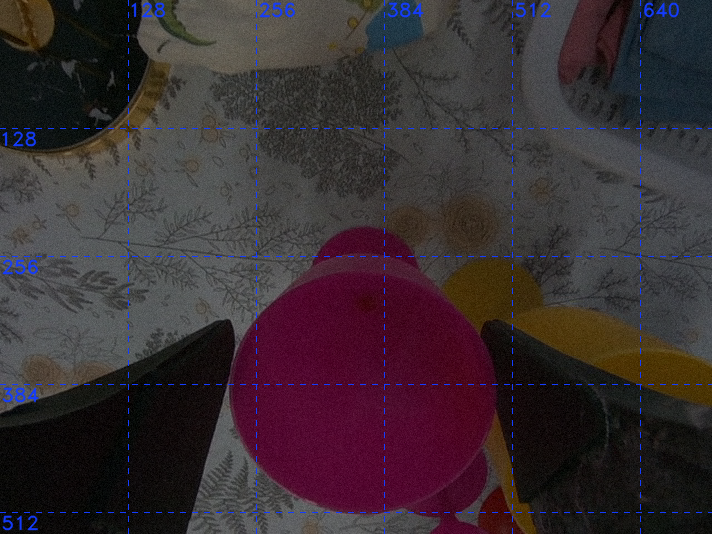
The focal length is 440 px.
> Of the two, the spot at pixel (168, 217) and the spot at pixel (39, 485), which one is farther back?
the spot at pixel (168, 217)
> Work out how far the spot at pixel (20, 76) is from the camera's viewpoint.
about 0.25 m
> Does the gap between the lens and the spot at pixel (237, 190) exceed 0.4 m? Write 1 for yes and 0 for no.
0
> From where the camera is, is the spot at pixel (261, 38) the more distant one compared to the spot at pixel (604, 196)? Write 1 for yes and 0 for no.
0
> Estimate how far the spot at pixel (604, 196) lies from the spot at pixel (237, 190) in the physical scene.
about 0.24 m
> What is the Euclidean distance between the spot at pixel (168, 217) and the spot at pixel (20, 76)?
about 0.11 m
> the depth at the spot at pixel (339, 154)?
about 0.28 m
